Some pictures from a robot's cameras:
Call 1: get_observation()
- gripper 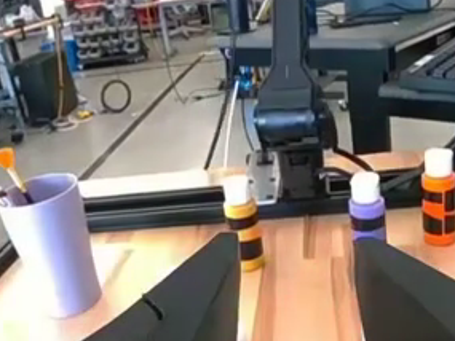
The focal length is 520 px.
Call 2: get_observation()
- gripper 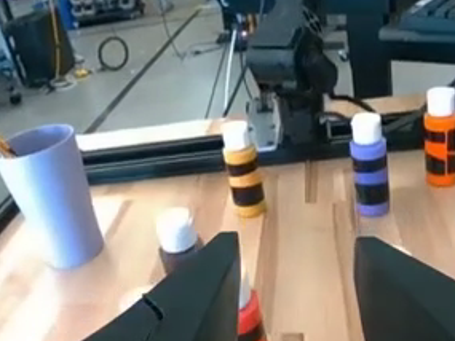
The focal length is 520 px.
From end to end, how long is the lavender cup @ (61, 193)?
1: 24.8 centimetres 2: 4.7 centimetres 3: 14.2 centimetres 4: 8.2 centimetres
3
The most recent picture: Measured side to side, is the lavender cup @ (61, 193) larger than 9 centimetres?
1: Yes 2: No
2
